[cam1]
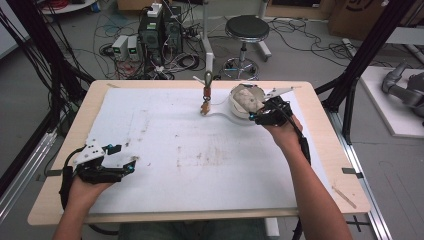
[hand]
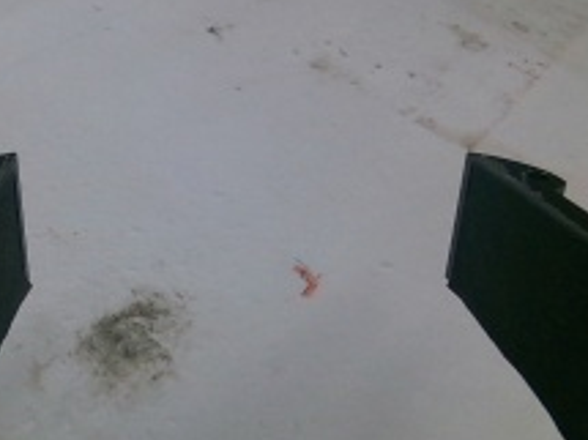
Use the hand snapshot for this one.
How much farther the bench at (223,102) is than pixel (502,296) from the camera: 13 centimeters.
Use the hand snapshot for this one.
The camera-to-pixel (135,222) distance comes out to 19 centimeters.
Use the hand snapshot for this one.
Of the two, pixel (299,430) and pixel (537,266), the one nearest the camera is pixel (537,266).
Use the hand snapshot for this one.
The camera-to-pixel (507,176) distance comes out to 10 centimeters.
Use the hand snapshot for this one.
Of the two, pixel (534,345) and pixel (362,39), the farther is pixel (362,39).
